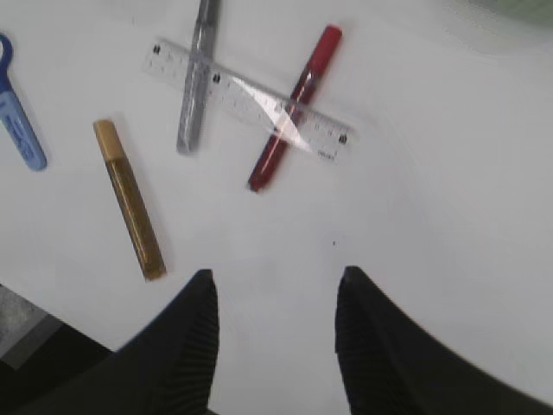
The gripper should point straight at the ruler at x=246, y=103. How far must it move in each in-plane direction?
1.6 centimeters left, then 0.6 centimeters up
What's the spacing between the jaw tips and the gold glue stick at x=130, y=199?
22.8 centimeters
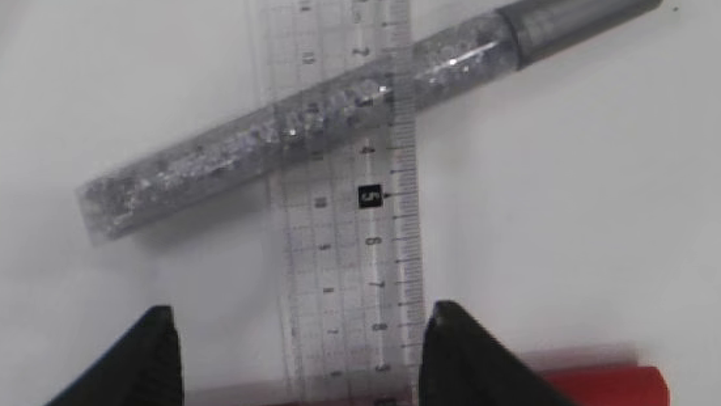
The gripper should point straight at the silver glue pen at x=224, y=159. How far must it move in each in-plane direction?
1.5 centimeters left, then 2.4 centimeters up
